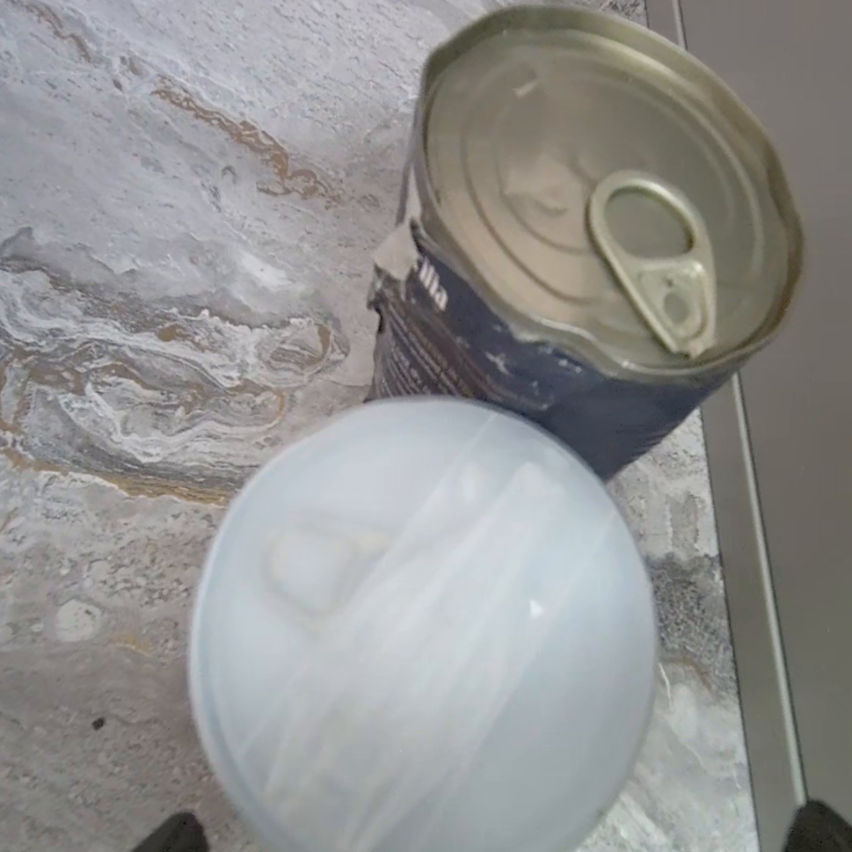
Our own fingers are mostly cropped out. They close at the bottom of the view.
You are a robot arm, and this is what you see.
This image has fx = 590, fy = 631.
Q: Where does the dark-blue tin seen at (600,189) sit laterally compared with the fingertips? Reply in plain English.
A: It's 0.019 meters right.
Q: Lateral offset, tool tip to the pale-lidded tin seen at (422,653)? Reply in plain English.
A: 0.010 meters left or so.
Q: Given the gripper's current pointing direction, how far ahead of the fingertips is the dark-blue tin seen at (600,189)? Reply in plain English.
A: It's 0.052 meters.
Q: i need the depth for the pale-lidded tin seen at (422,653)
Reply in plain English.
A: Around 0.090 meters.
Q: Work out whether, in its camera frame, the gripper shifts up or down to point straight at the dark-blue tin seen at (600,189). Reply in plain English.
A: Up.
